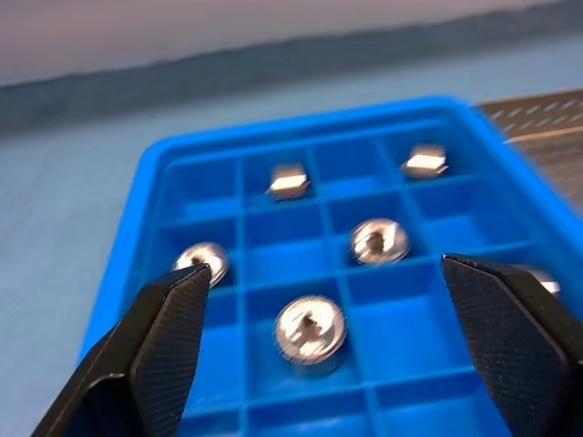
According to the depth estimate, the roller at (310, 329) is 7 inches from the camera.
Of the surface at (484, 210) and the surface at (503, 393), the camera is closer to the surface at (503, 393).
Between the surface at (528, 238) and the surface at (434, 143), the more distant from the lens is the surface at (434, 143).
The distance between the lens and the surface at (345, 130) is 10 inches.
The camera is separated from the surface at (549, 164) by 11 inches.
